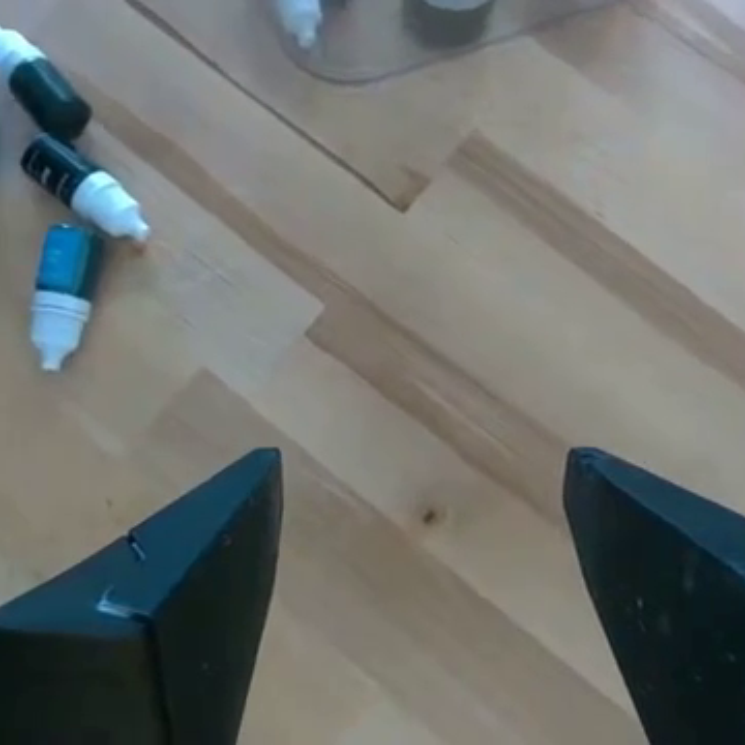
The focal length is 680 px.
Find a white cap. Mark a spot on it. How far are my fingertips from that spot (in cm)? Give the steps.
Where the fingertips would meet: at (442, 486), depth ≈ 10.9 cm
White cap: at (58, 311), depth ≈ 22.1 cm
Forward = object depth − fingertip depth = 22.1 − 10.9 = 11.2 cm
Right of the fingertips ≈ -11.6 cm
Down from the fingertips ≈ -3.8 cm
Total distance = √(forward² + right² + down²) = √(11.2² + (-11.6)² + (-3.8)²) = 16.6 cm
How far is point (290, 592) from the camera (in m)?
0.22
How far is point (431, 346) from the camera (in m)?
0.24
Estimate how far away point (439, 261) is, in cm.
24.3
